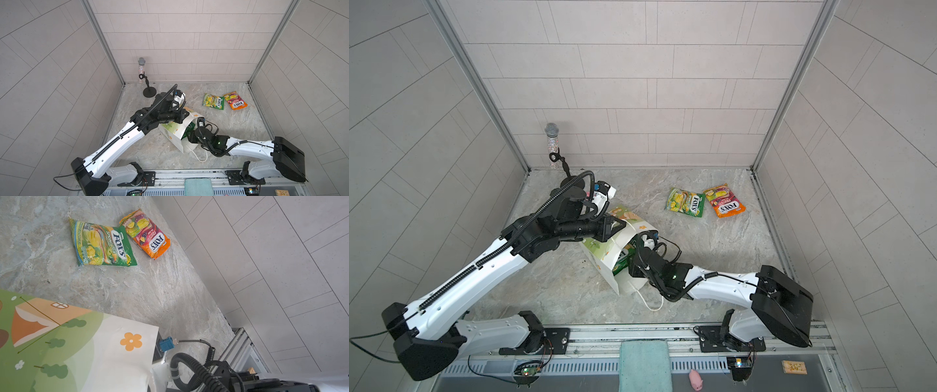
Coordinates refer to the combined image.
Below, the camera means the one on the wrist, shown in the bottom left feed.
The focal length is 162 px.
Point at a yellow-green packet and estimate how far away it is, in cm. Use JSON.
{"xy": [103, 244], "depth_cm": 43.6}
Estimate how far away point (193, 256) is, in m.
0.709
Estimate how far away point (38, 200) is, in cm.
41.0
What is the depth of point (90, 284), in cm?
41.2
